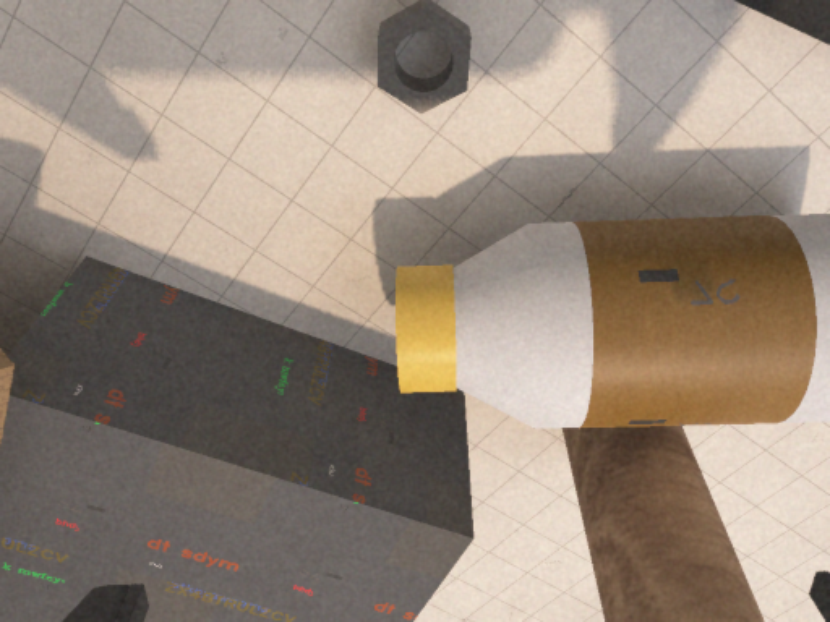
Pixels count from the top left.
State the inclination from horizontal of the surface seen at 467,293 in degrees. 67
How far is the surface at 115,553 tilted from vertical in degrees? 90
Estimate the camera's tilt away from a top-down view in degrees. 33
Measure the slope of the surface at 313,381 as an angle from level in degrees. 90
